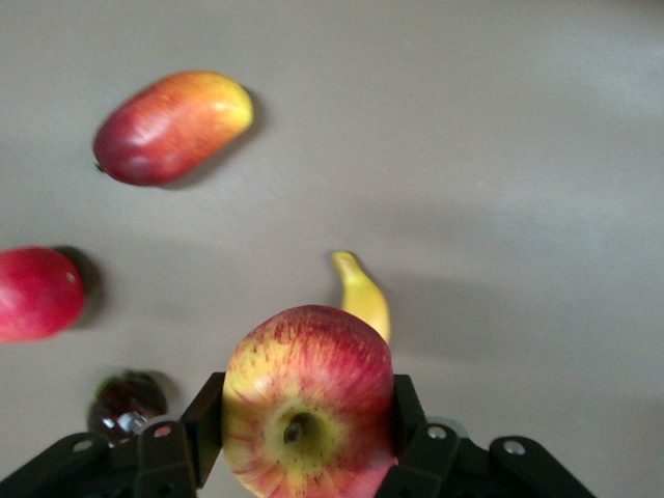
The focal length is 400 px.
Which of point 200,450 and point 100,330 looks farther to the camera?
point 100,330

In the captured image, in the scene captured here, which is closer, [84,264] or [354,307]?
[354,307]

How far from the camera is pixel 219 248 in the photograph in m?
0.344

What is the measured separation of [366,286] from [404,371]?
93 millimetres

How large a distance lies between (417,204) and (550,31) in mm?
175

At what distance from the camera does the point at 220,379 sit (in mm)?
150

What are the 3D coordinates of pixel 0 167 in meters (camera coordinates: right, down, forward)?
(-0.280, -0.072, 0.333)

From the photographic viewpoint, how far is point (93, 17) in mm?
319

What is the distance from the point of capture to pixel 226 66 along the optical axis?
1.066 feet

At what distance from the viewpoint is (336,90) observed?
12.90 inches

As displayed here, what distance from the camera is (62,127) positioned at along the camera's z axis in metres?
0.330

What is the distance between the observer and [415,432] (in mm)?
119

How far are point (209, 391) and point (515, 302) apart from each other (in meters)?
0.292

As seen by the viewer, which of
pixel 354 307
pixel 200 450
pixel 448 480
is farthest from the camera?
pixel 354 307

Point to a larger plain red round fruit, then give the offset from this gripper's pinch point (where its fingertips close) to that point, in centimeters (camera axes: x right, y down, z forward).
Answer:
[36, 293], offset (-20.8, -3.3, 12.7)

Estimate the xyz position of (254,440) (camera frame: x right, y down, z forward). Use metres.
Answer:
(-0.026, 0.061, 0.131)

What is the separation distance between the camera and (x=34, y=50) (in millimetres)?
322

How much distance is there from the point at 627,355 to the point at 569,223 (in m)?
0.134
